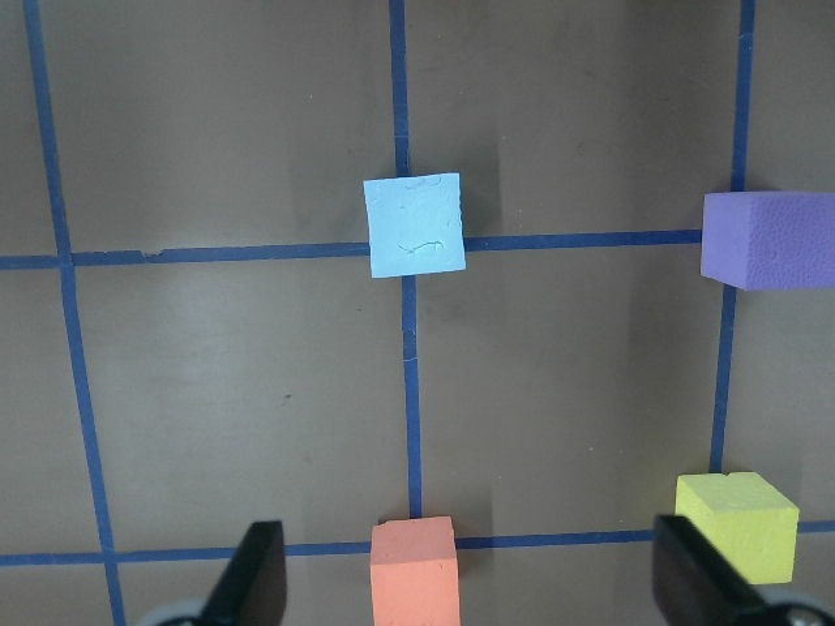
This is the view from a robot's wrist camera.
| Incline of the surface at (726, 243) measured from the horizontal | 90° |
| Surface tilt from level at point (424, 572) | 4° |
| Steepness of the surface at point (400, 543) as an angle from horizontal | 87° |
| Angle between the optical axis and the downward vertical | 12° |
